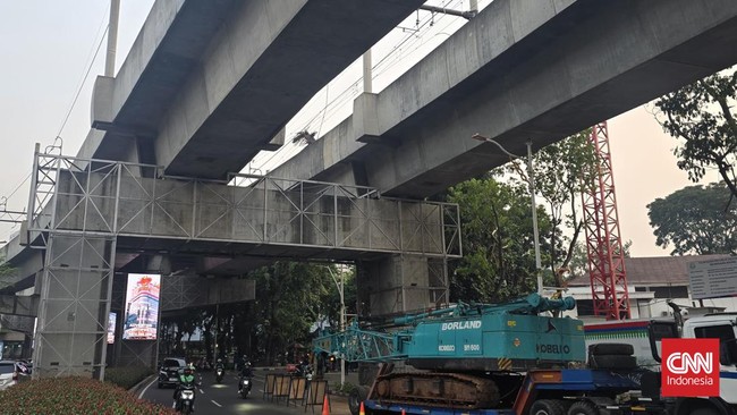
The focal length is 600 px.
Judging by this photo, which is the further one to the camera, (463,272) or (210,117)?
(463,272)

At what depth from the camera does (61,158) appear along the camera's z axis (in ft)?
71.7

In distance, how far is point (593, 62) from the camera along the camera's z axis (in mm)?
14469

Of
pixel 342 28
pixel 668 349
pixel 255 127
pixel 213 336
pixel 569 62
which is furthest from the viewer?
pixel 213 336

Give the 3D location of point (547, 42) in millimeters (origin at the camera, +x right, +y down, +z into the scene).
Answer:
(4627, -4275, 15430)

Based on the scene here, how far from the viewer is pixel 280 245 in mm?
24203

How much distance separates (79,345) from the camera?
70.7ft

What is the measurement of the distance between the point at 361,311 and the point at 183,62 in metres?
15.8

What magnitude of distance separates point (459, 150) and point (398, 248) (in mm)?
7206

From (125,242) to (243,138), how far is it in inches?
325

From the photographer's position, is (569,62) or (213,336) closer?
(569,62)

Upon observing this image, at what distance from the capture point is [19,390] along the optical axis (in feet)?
46.2

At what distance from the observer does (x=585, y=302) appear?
195 feet

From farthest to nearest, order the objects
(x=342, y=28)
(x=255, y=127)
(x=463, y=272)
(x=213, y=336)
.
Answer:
(x=213, y=336), (x=463, y=272), (x=255, y=127), (x=342, y=28)

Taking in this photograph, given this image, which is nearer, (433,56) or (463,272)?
(433,56)

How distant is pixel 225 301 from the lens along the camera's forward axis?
4700 cm

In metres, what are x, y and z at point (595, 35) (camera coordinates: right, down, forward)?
(5.44, -4.11, 14.25)

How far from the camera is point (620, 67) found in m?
13.7

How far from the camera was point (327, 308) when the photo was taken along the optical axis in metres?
61.8

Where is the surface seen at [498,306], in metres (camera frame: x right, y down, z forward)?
(3.15, 2.41, 14.46)

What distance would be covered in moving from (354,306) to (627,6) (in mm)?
49396

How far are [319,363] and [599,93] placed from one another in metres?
34.1

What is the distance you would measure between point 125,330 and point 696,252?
227 feet
